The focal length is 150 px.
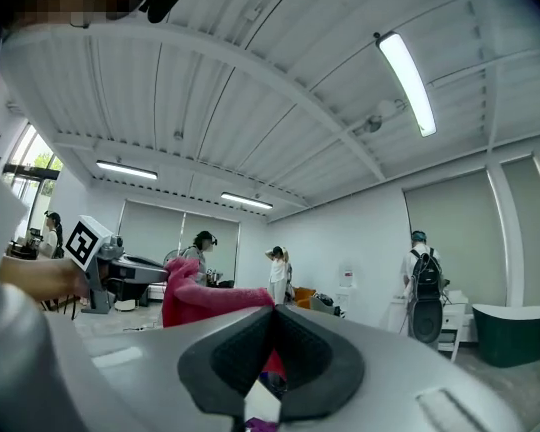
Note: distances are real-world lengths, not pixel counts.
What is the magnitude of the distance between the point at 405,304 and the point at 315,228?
2.612 meters

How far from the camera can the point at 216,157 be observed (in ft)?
8.149

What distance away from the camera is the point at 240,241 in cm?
496.1

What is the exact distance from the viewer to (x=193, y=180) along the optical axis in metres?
3.277

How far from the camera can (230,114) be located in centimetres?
168.0

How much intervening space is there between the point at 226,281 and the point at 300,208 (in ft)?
10.441

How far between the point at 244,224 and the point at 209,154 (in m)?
3.075

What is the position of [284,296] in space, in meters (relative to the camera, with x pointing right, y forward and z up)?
(0.330, 3.158, -1.837)

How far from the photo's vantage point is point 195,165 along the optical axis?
8.346 ft

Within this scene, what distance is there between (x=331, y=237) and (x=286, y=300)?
1824 millimetres

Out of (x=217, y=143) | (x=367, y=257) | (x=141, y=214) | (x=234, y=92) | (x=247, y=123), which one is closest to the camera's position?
(x=234, y=92)

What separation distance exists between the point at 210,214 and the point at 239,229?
1086 millimetres

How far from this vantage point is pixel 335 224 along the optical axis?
10.879 ft

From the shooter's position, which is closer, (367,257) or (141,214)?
(367,257)

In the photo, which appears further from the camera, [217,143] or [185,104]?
[217,143]

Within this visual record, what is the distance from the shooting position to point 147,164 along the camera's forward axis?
257.8cm

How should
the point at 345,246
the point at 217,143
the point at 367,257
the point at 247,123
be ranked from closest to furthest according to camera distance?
the point at 247,123
the point at 217,143
the point at 367,257
the point at 345,246

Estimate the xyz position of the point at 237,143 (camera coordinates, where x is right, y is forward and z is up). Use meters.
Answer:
(-0.489, 2.180, 1.101)

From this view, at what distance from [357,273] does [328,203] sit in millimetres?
1782

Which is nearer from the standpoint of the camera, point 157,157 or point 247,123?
point 247,123

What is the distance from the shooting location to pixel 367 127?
50.17 inches

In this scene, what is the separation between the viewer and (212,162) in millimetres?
2616

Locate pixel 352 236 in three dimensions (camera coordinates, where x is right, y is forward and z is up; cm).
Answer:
(172.1, 289.6, -40.5)
